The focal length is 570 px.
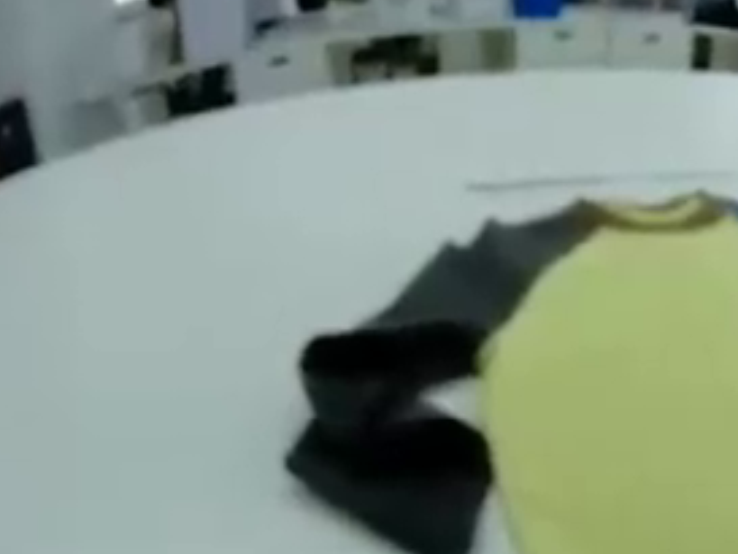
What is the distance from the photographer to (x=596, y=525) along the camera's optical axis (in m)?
0.198

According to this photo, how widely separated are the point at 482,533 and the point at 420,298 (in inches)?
6.64

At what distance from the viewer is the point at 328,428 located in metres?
0.253

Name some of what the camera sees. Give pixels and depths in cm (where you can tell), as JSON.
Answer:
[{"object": "white counter", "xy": [44, 401]}, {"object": "grey sleeve", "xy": [401, 401], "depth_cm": 26.9}]

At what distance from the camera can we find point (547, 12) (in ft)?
7.396

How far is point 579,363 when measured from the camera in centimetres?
28.2

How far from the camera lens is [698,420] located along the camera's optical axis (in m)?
0.230

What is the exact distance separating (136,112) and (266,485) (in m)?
2.954

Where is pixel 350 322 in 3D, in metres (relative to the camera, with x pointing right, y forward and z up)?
(-0.012, 0.361, -0.028)

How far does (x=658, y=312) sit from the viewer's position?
30.8 cm

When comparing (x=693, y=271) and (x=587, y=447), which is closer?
(x=587, y=447)

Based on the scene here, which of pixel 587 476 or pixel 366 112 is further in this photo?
pixel 366 112

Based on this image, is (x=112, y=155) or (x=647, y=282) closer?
(x=647, y=282)

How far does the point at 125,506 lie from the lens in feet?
0.858

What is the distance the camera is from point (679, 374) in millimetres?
259

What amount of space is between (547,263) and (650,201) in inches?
6.24

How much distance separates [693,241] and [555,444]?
23.2 cm

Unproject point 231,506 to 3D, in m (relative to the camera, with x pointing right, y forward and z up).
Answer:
(-0.070, 0.249, -0.101)
